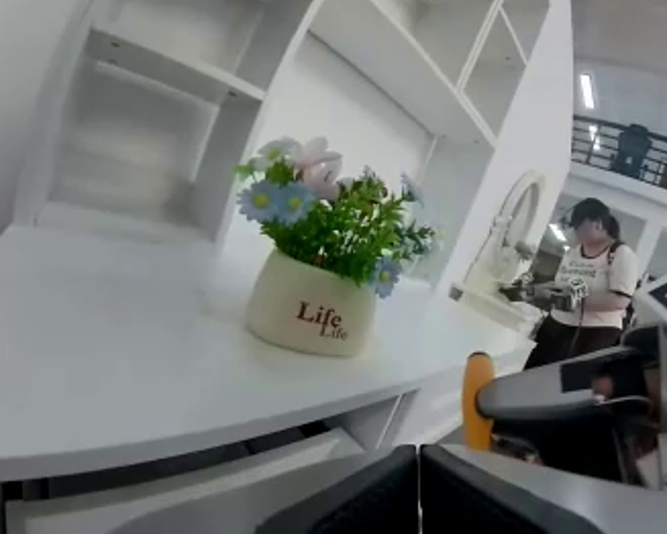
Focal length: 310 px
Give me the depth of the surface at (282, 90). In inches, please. 27.3 inches
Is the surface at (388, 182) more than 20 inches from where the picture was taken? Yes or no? Yes
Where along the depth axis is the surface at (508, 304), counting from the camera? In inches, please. 55.5 inches
